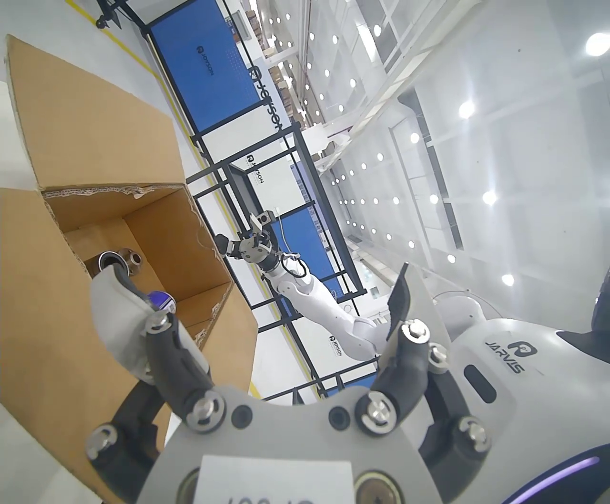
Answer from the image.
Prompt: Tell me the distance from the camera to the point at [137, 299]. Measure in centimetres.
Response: Maybe 8 centimetres.

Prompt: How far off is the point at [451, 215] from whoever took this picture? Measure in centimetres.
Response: That's 473 centimetres.

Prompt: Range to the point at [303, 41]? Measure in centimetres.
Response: Roughly 466 centimetres from the viewpoint.

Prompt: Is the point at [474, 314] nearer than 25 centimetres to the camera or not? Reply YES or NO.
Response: NO

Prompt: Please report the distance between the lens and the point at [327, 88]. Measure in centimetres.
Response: Depth: 532 centimetres.

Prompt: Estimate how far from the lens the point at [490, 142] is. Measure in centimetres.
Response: The camera is 369 centimetres from the point at [490, 142].

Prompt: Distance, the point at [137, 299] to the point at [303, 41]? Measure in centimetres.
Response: Roughly 651 centimetres in a straight line.

